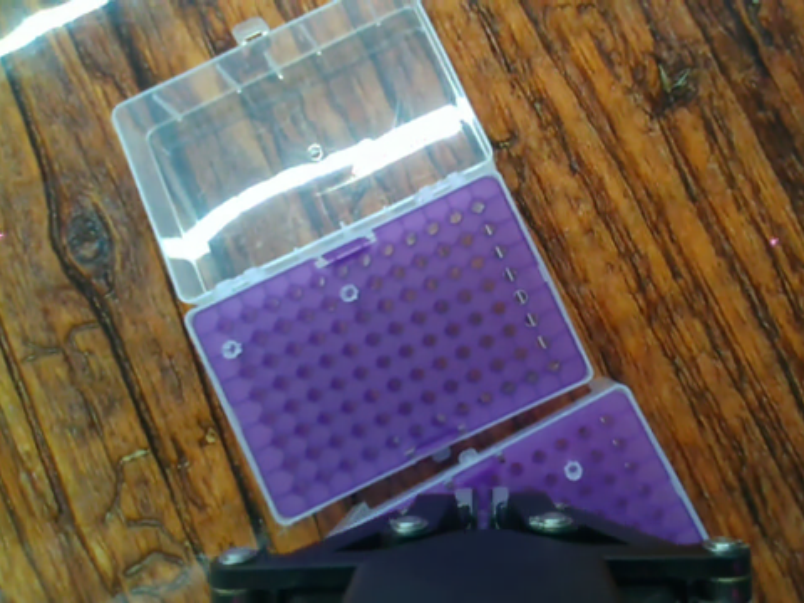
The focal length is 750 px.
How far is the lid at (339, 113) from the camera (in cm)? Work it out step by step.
True span ~ 13.2 cm
Edge pixels: (142, 200), (449, 65)
Span in the image = sqrt((449 - 142)**2 + (200 - 65)**2) = 335 px
Distance from the camera = focal length * true span / span in the image = 750 * 13.2 / 335 = 29.6 cm
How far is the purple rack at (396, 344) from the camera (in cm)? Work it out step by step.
True span ~ 12.0 cm
Edge pixels: (231, 421), (547, 275)
Span in the image = sqrt((547 - 231)**2 + (421 - 275)**2) = 348 px
Distance from the camera = focal length * true span / span in the image = 750 * 12.0 / 348 = 25.9 cm
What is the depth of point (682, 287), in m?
0.308
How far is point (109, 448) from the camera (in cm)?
31.4
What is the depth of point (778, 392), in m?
0.306
